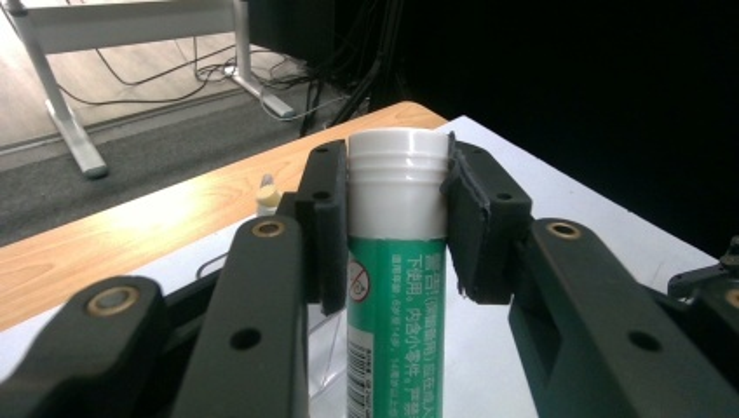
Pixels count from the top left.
- What's the 3D distance the white ribbed cap at (398, 188) to pixel (379, 328)? In centimetres, please. Number only.
= 3.4
- Determine the distance from pixel (644, 54) to pixel (114, 201). In centimetres, please. Number only.
= 146.1
- Distance of pixel (208, 72) from the lens? In centimetres, please. Number only.
= 179.2
- What's the z-distance of pixel (298, 131) from the camera? In centimetres, please. Number only.
= 159.9
- At what distance from the camera does the white ribbed cap at (398, 188) appear? In centimetres, please. Number only.
= 9.1
- Can you tell if pixel (379, 328) is closer to the camera than pixel (644, 54)? Reply YES or NO.
= YES
